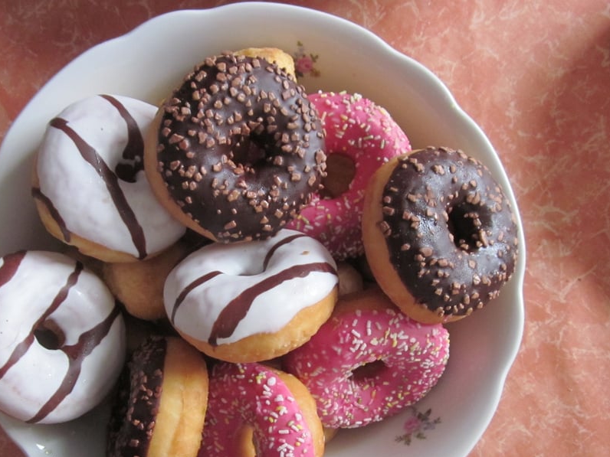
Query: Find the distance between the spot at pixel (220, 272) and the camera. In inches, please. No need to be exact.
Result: 16 inches.
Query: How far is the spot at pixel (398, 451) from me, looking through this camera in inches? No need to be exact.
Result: 18 inches.
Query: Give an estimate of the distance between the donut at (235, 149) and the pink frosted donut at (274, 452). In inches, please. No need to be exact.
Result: 5 inches.
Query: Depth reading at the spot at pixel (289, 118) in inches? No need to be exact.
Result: 16 inches.
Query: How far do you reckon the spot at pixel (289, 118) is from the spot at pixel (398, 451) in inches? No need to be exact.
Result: 7 inches.
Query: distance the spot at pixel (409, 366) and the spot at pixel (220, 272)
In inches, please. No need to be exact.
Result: 4 inches.
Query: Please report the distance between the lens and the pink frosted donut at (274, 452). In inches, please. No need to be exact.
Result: 17 inches.
